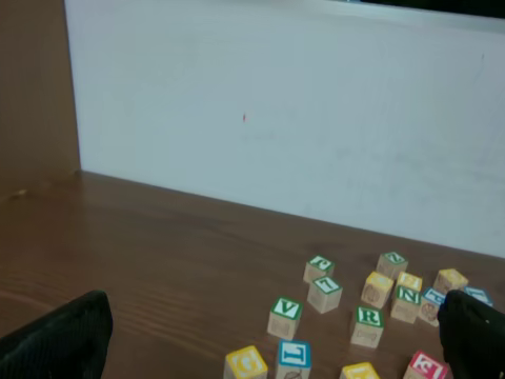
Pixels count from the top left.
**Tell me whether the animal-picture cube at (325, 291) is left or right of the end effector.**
Right

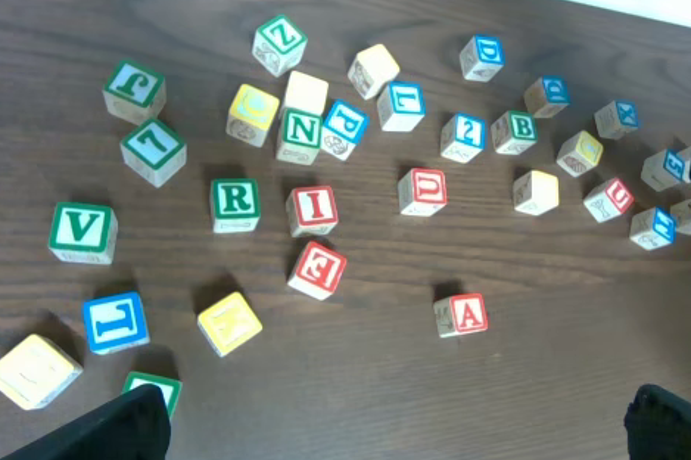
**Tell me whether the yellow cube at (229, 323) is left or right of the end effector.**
Left

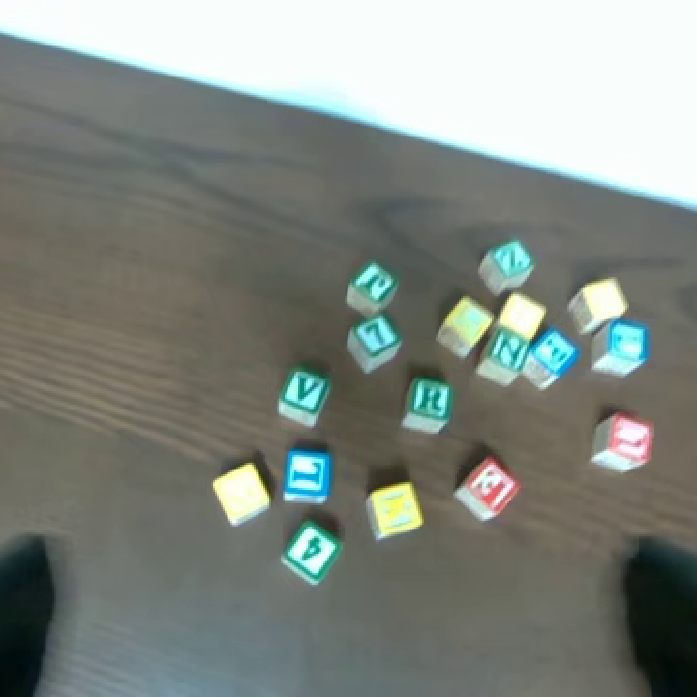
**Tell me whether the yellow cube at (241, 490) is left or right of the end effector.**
Left

